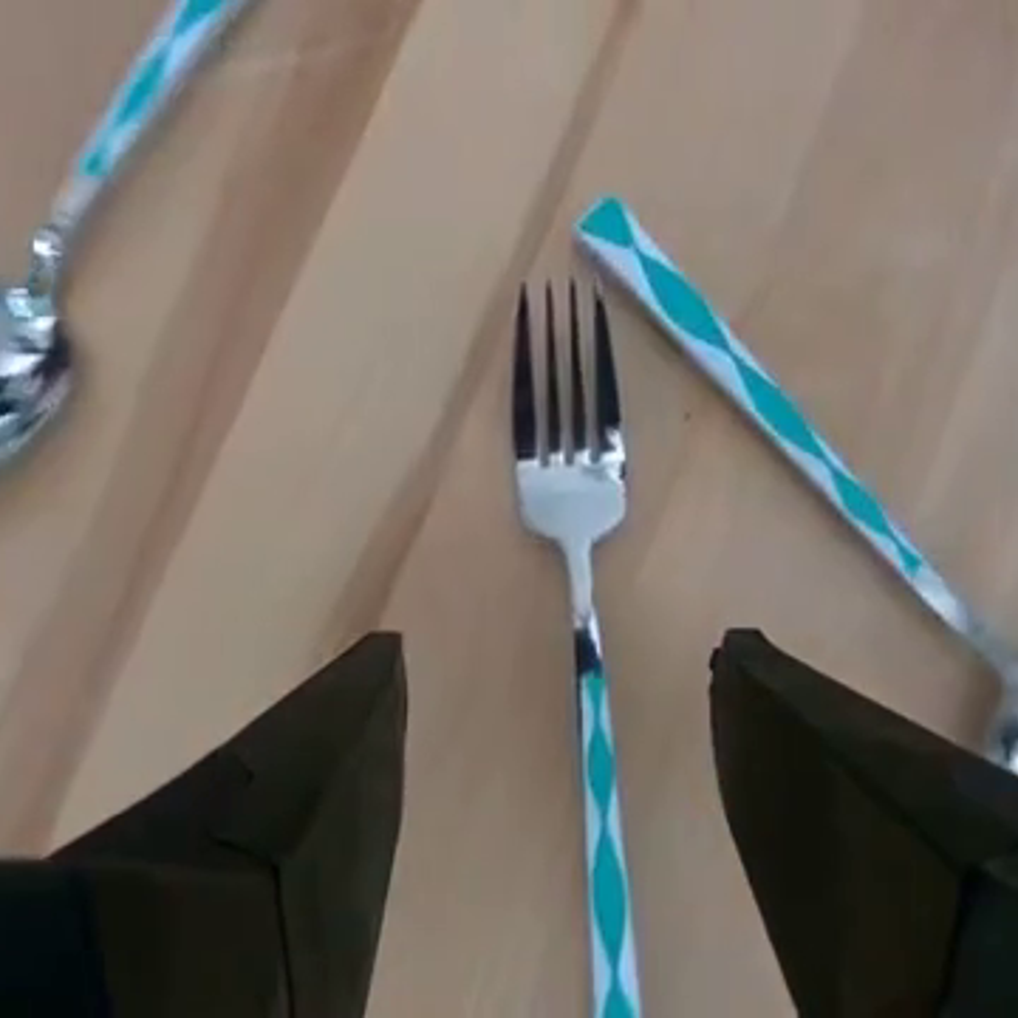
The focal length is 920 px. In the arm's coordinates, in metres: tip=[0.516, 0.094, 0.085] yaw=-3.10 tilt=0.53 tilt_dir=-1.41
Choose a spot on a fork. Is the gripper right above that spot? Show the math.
Fork: at (578, 612)
Spot straight below the gripper: (539, 669)
Gap right in the image ≈ 0.008 m
Gap up in the image ≈ 0.012 m
Image right, in the arm's axes = (cos(yaw), sin(yaw)) = (cos(-3.10), sin(-3.10)) = (-0.999, -0.042)
Image up, in the arm's axes = (-sin(yaw), cos(yaw)) = (0.042, -0.999)
Move = gap right × image right + gap up × image up = 0.008 × (-0.999, -0.042) + 0.012 × (0.042, -0.999) = (-0.007, -0.012) m
Goal = tip + move = (0.516, 0.094) + (-0.007, -0.012) = (0.509, 0.082) m
Length of the move = √((-0.007)² + (-0.012)²) = 0.014 m
Lined up (within 0.02 m)? 0.014 < 0.02, so yes
